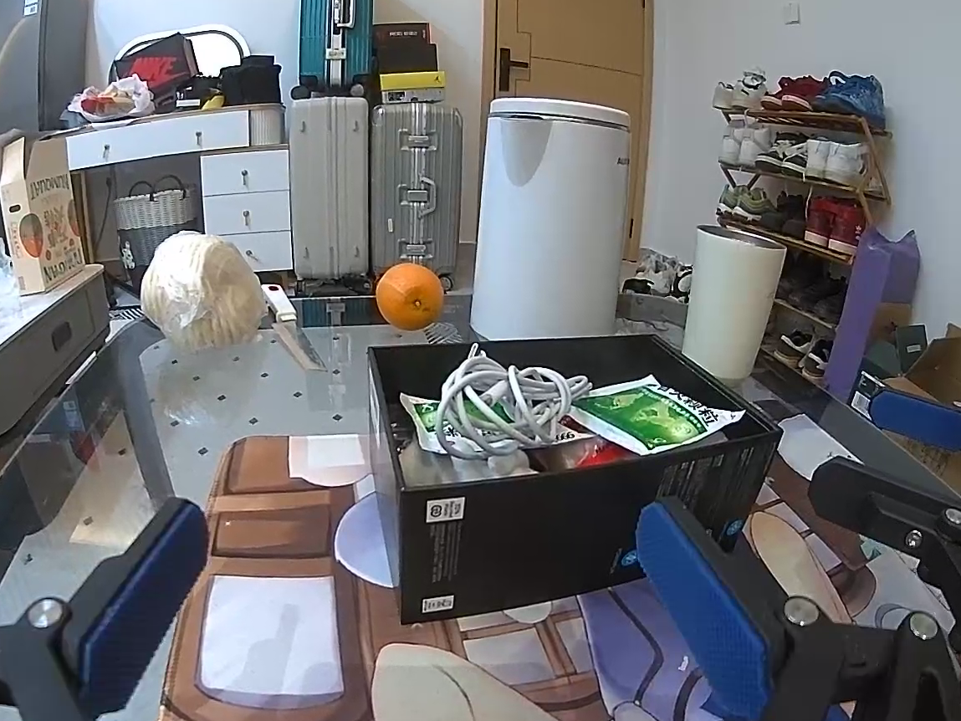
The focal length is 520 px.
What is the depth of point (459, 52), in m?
2.101
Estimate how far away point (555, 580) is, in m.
0.195
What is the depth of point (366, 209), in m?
1.908
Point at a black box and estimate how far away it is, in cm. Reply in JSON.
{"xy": [471, 549], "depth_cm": 17.6}
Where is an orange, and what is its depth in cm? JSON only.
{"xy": [411, 296], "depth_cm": 46.1}
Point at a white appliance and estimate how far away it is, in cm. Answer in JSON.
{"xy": [554, 160], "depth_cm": 39.3}
